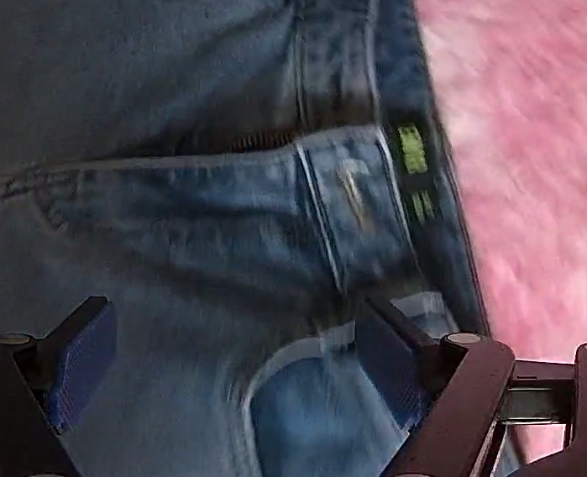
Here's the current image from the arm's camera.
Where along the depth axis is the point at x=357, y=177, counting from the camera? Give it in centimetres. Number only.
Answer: 26.9
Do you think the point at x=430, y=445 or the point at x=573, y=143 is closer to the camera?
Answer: point at x=430, y=445
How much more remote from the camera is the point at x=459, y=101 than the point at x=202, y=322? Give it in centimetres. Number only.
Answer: 4.3
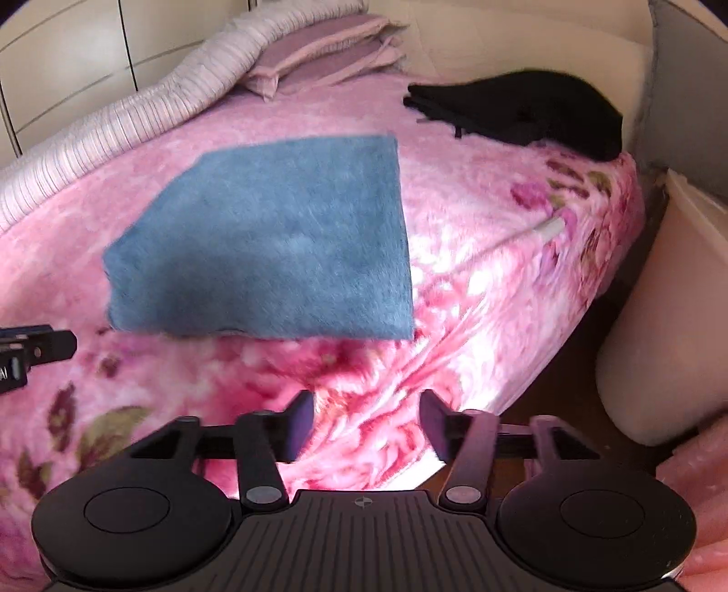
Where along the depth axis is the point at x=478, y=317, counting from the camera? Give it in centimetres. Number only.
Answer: 27.9
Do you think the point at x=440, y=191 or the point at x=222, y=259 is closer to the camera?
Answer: point at x=222, y=259
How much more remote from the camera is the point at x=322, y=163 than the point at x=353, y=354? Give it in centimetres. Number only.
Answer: 6.9
